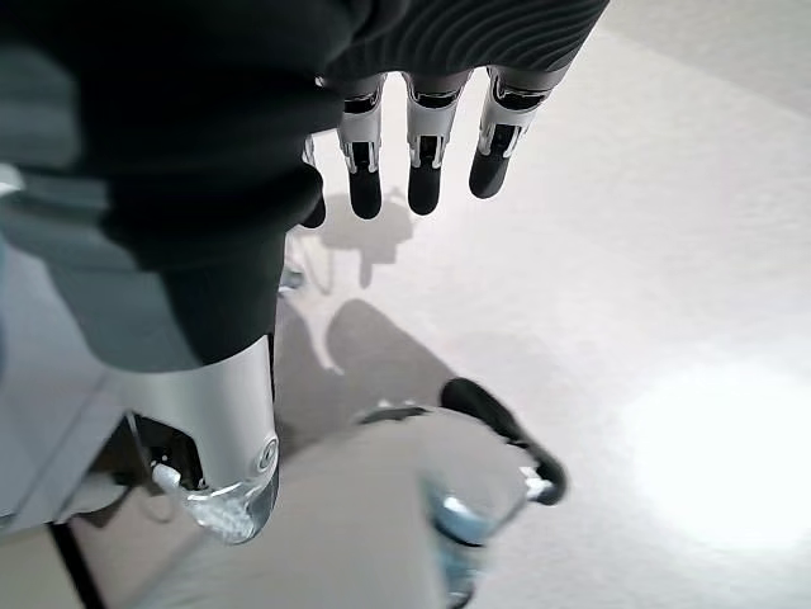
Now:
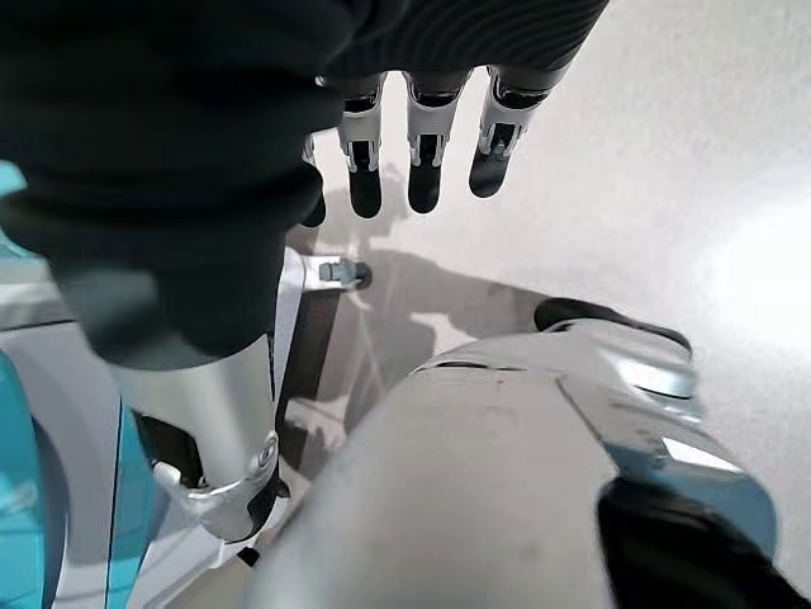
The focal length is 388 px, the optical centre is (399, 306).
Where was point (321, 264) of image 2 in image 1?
hidden
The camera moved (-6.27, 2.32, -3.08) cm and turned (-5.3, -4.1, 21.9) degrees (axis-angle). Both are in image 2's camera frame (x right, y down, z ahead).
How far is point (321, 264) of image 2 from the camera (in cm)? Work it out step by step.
In image 1: hidden, so can't triangulate
Estimated depth ~ 67.7 cm
